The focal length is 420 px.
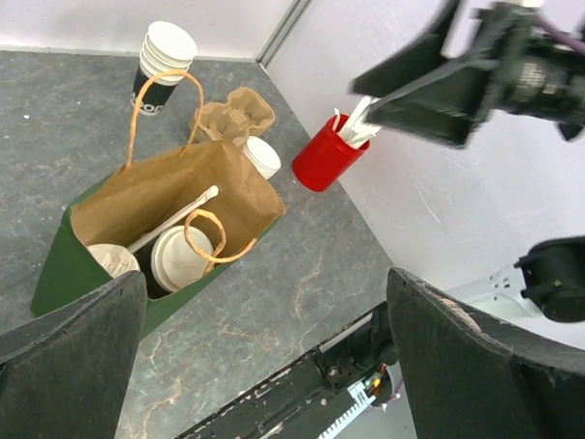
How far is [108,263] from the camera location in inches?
18.58

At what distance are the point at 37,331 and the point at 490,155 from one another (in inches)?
35.60

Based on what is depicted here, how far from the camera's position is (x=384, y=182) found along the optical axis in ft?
3.361

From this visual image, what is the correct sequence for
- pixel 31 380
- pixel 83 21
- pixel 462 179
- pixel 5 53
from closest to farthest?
pixel 31 380, pixel 5 53, pixel 83 21, pixel 462 179

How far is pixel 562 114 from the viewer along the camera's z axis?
0.357 metres

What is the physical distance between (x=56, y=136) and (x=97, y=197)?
1.198 feet

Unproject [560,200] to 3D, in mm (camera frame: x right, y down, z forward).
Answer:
(495, -35, 793)

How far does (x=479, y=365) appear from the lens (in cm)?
8.4

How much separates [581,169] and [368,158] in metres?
0.430

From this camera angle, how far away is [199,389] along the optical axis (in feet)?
1.941

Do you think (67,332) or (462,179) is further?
(462,179)

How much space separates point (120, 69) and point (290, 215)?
45.9 centimetres

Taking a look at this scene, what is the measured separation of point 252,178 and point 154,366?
301 mm

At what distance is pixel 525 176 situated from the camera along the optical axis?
82.2 cm

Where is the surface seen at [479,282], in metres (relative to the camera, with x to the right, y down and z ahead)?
(0.267, 0.090, 0.609)

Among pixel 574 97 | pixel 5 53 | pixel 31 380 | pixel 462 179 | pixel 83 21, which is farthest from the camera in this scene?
pixel 462 179

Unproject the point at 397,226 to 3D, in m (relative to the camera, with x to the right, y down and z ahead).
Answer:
(0.253, 0.017, 1.026)

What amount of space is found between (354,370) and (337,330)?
0.081 metres

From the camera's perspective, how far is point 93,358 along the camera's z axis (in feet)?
0.328

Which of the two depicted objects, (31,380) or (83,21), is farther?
(83,21)

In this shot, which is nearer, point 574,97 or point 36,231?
point 574,97

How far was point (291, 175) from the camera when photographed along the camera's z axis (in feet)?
3.166

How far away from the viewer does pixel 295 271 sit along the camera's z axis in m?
0.816
